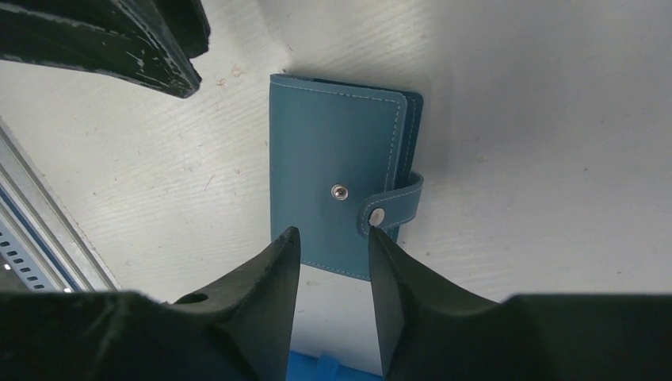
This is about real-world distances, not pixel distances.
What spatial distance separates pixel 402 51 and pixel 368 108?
0.035 m

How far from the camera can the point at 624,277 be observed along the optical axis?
0.183 meters

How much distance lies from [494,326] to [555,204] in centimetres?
16.9

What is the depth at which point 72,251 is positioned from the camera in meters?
0.307

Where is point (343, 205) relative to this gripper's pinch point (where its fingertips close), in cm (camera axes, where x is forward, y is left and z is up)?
(3.1, -0.5, 1.1)

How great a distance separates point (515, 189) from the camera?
0.586ft

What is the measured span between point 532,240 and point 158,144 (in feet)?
0.777

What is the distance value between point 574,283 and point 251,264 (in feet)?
0.614

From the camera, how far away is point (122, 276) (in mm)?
299

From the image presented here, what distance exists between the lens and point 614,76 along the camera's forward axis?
147 millimetres

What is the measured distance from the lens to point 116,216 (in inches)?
10.51

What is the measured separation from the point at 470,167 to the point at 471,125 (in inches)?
0.90

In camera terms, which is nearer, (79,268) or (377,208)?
(377,208)

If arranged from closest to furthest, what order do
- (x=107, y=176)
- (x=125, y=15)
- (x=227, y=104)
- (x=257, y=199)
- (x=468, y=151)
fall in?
(x=125, y=15) → (x=468, y=151) → (x=227, y=104) → (x=257, y=199) → (x=107, y=176)

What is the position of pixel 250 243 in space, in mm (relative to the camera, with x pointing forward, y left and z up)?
(243, 61, -35)

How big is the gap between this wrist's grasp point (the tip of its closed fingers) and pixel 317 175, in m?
0.042

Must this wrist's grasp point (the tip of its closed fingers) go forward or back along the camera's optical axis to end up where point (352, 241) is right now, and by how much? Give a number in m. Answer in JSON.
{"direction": "forward", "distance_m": 0.036}

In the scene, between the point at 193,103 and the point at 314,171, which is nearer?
the point at 314,171

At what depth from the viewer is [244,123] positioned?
8.00 inches

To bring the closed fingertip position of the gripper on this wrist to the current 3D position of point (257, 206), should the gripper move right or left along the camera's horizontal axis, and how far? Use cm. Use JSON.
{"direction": "left", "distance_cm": 5.1}

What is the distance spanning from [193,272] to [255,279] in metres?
0.211

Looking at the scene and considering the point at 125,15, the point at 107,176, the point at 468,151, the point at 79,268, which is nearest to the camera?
the point at 125,15

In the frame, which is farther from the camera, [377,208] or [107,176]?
[107,176]

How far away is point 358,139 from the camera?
0.539ft

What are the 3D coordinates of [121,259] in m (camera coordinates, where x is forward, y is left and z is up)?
(0.289, 0.183, -0.056)

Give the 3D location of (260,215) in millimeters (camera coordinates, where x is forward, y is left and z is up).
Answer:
(230, 51, -15)

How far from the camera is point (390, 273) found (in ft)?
0.307
